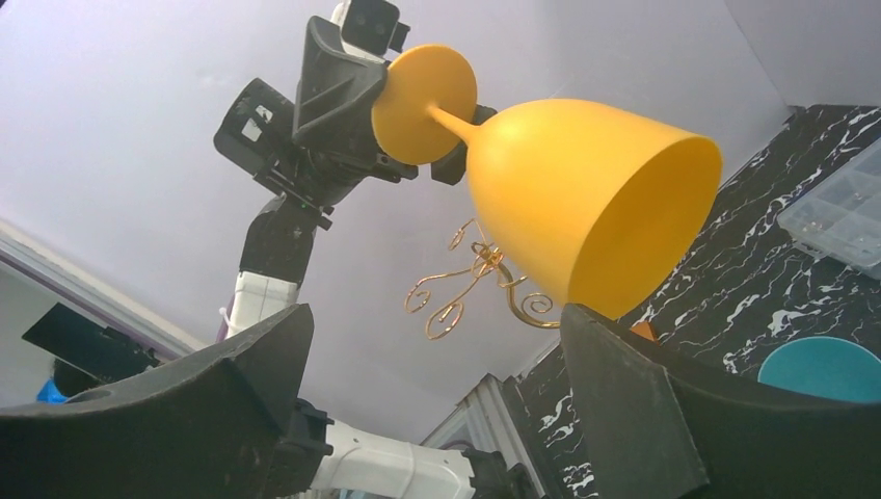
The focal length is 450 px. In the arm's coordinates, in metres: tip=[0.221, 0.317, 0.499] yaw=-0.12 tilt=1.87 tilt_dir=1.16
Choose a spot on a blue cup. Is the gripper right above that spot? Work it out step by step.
Blue cup: at (821, 366)
Going straight down, the gripper lands: below the picture
Offset right in the picture ≈ 0.119 m
Offset up in the picture ≈ 0.158 m
Picture right, in the arm's axes = (cos(yaw), sin(yaw)) = (cos(-0.12), sin(-0.12)) = (0.993, -0.120)
Picture up, in the arm's axes = (-sin(yaw), cos(yaw)) = (0.120, 0.993)
Move = offset right · picture right + offset up · picture up = 0.119 · (0.993, -0.120) + 0.158 · (0.120, 0.993) = (0.137, 0.143) m
New position = tip + move = (0.221, 0.317) + (0.137, 0.143) = (0.358, 0.460) m
Length of the move = √(0.137² + 0.143²) = 0.198 m
Lined up (within 0.02 m)? 0.198 ≥ 0.02, so no
